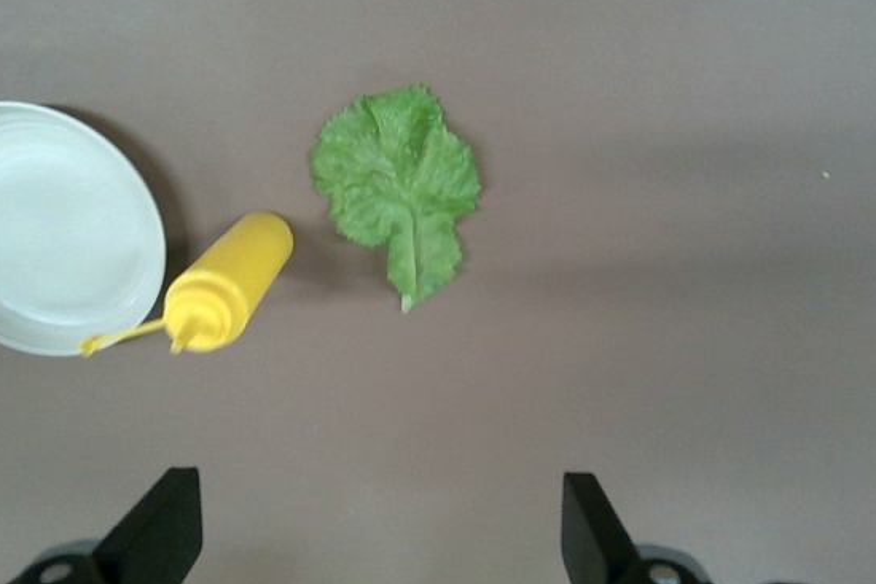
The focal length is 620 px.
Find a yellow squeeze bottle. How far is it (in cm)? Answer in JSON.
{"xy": [212, 299], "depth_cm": 34.0}
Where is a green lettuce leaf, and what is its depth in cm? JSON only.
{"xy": [397, 175], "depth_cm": 44.8}
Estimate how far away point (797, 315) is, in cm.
49.9
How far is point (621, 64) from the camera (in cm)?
43.6
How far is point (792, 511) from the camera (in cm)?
56.5
